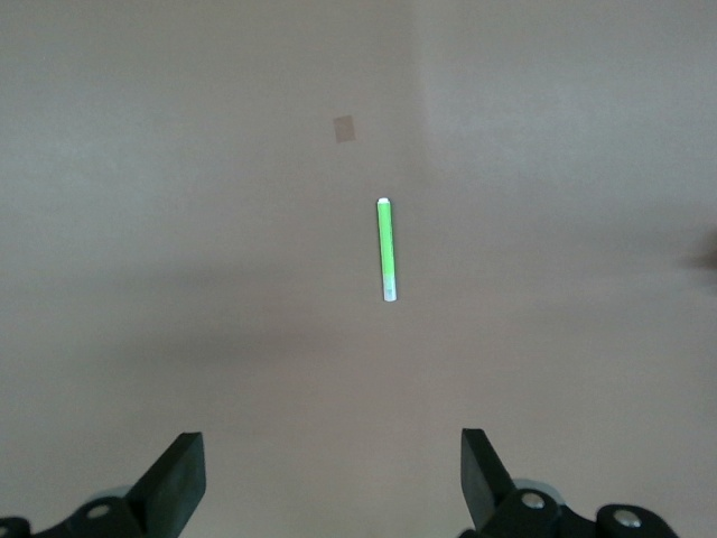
Camera view: the green pen at pixel x=385, y=250 left or right of the gripper?

With the gripper as reference, the green pen at pixel x=385, y=250 sits to the right.

How deep is the green pen at pixel x=385, y=250 relative to the fingertips, in the gripper's pointing direction in cm?

Counting only the direction the gripper points, the green pen at pixel x=385, y=250 is ahead of the jaw tips by 40.3 cm.

need the TCP aimed at the green pen at pixel x=385, y=250, camera frame up or down?

For the fingers to point right at the green pen at pixel x=385, y=250, the wrist-cam view says move up.

